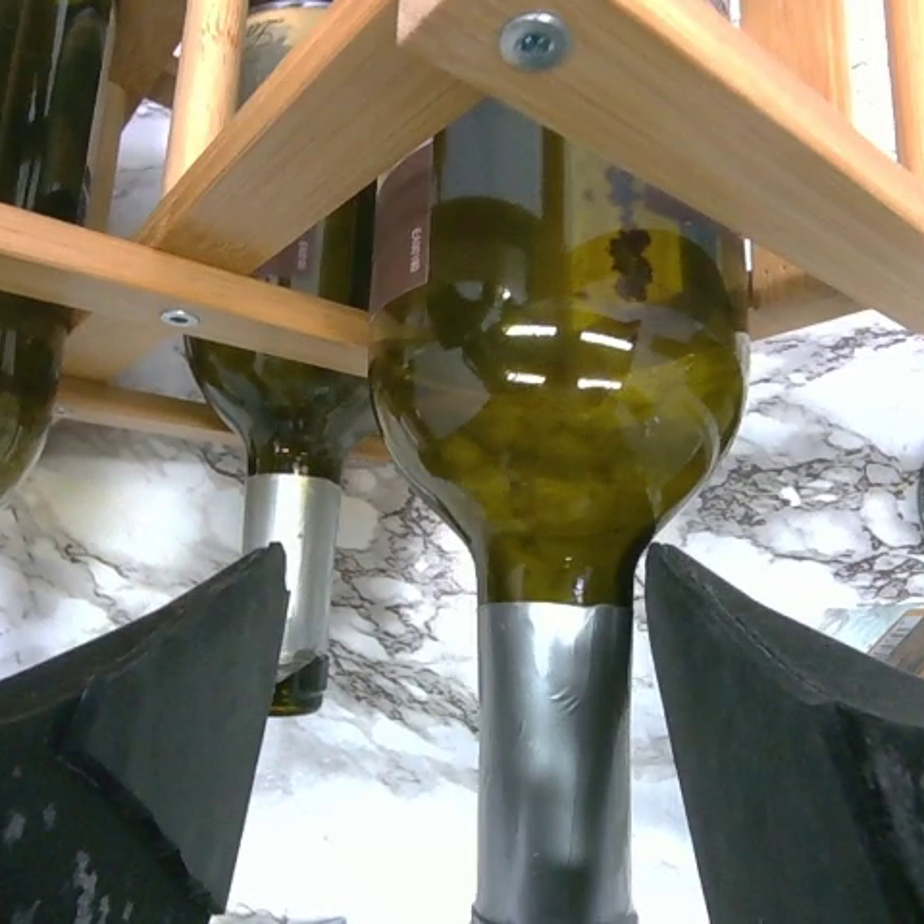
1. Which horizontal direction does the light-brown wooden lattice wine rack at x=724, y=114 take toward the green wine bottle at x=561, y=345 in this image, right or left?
left
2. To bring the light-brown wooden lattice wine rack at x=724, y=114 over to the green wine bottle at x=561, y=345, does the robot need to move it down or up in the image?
down
